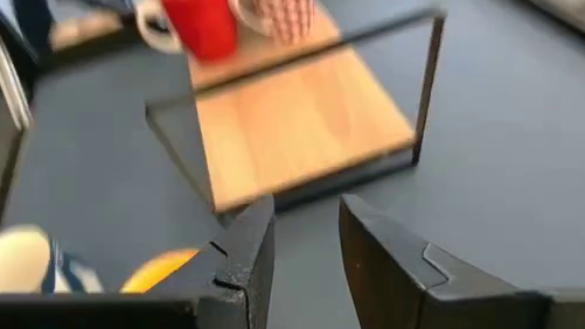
the spot at (556, 235) or the spot at (419, 267) nearer to camera
Answer: the spot at (419, 267)
What's the depth of the spot at (417, 187) in this frame? (in centimeters)
Answer: 38.6 cm
In this picture, how far from the camera is the spot at (83, 194)? (in centimeters)
Answer: 47.1 cm
Find how much deeper the spot at (48, 124) is than the spot at (332, 84) in this image. (in centimeters)
Answer: 14.9 cm
Is distance camera to the spot at (453, 212) smaller than 76 cm? True or false?
Answer: true
How far do you reckon the spot at (48, 124) is from the spot at (417, 187)? (in centimeters)
Answer: 56.3 cm
Measure how far the spot at (419, 267) and the spot at (83, 194) are from each other. (in centimeters)
Answer: 49.5 cm
